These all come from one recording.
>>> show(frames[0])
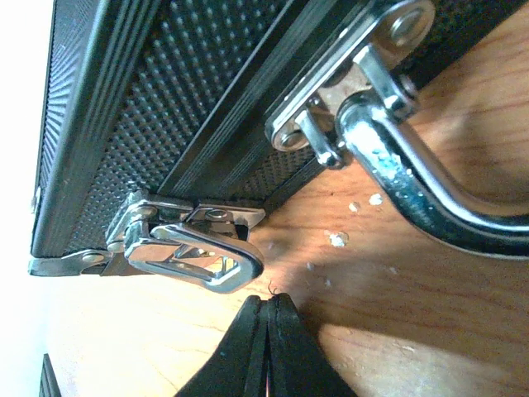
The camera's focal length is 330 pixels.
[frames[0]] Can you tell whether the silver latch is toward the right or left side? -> left
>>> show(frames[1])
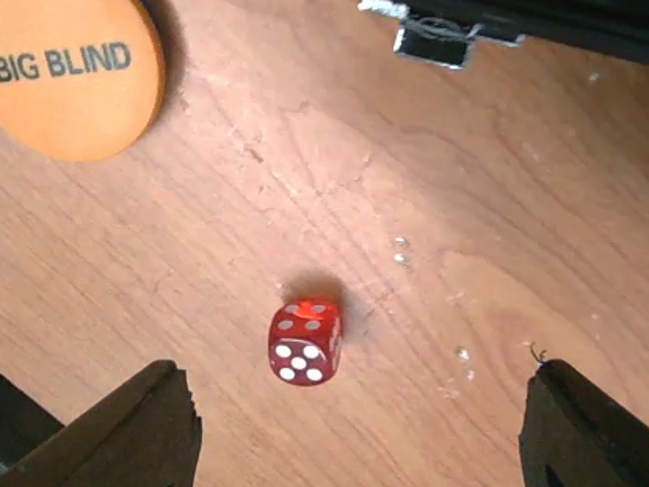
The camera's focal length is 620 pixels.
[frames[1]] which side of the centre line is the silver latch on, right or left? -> right
